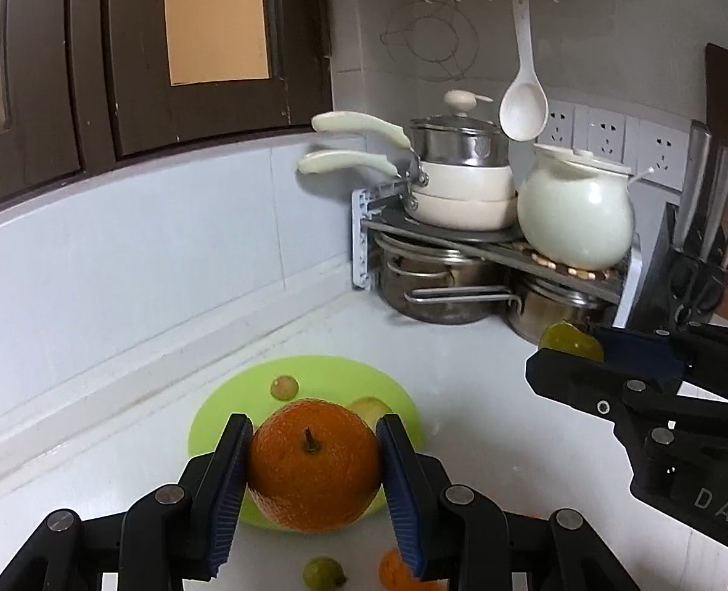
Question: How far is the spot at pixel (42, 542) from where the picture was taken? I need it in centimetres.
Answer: 4.3 centimetres

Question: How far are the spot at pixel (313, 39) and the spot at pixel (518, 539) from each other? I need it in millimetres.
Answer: 654 millimetres

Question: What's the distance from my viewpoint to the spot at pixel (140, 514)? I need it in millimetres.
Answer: 60 millimetres

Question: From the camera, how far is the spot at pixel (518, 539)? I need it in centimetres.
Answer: 6.7 centimetres

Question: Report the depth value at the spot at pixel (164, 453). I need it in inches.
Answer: 12.5 inches

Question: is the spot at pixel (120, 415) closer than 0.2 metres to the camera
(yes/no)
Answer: No

